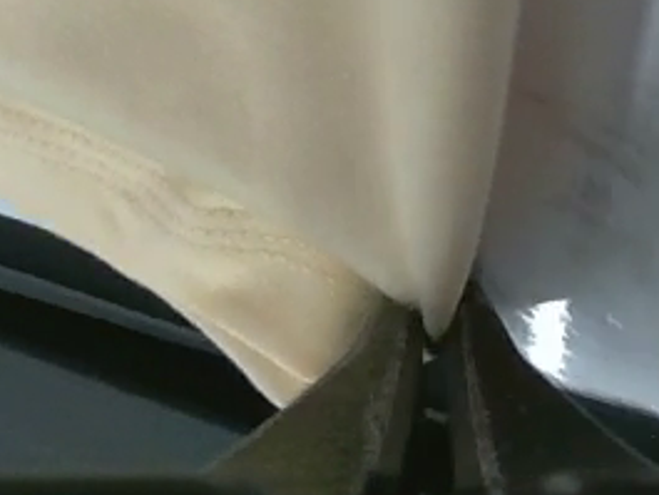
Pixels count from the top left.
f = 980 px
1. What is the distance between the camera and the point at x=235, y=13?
13.2 cm
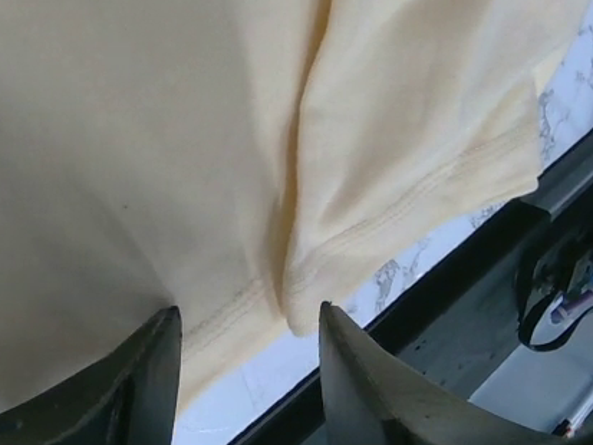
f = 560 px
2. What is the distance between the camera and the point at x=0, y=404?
12.6 cm
